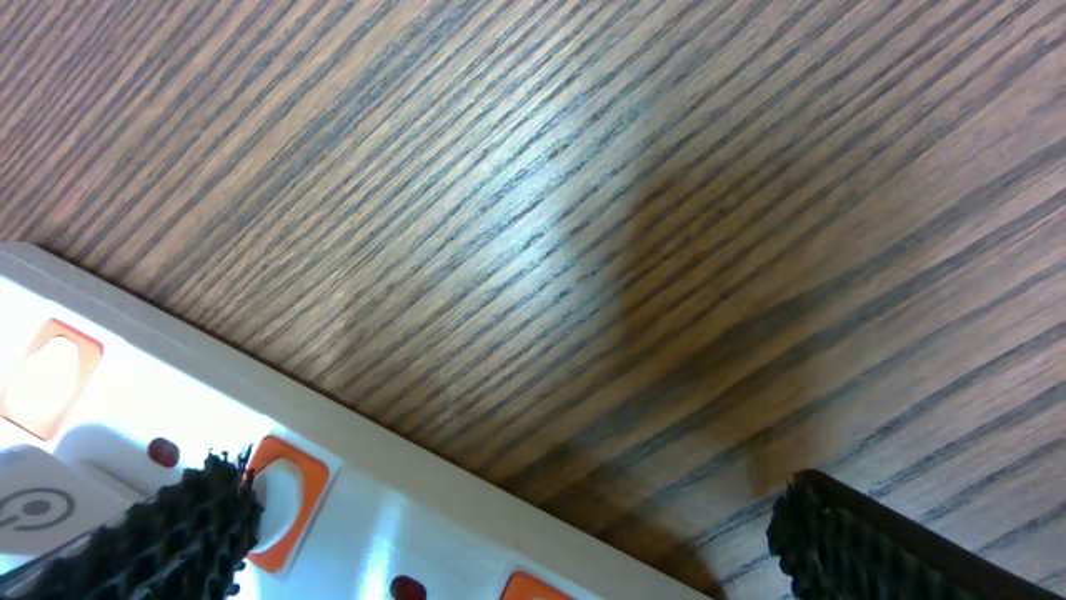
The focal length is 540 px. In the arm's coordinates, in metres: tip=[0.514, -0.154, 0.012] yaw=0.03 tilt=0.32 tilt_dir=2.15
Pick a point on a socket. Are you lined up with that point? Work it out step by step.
Socket: pixel (385, 502)
Spot straight below the gripper: (542, 453)
Error right in the picture ≈ -0.025 m
Error up in the picture ≈ -0.002 m
Picture right, in the arm's axes = (cos(yaw), sin(yaw)) = (cos(0.03), sin(0.03)) = (1.000, 0.030)
Picture up, in the arm's axes = (-sin(yaw), cos(yaw)) = (-0.030, 1.000)
Move = error right * picture right + error up * picture up = -0.025 * (1.000, 0.030) + (-0.002) * (-0.030, 1.000) = (-0.025, -0.003) m
New position = tip + move = (0.514, -0.154) + (-0.025, -0.003) = (0.489, -0.157) m
Length of the move = sqrt((-0.025)^2 + (-0.003)^2) = 0.025 m
Lined up (within 0.02 m)? 0.025 >= 0.02, so no
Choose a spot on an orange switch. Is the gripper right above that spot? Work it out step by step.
Orange switch: pixel (285, 490)
Spot straight below the gripper: (542, 453)
Error right in the picture ≈ -0.044 m
Error up in the picture ≈ -0.002 m
Picture right, in the arm's axes = (cos(yaw), sin(yaw)) = (cos(0.03), sin(0.03)) = (1.000, 0.030)
Picture up, in the arm's axes = (-sin(yaw), cos(yaw)) = (-0.030, 1.000)
Move = error right * picture right + error up * picture up = -0.044 * (1.000, 0.030) + (-0.002) * (-0.030, 1.000) = (-0.044, -0.003) m
New position = tip + move = (0.514, -0.154) + (-0.044, -0.003) = (0.470, -0.157) m
Length of the move = sqrt((-0.044)^2 + (-0.003)^2) = 0.044 m
Lined up (within 0.02 m)? 0.044 >= 0.02, so no
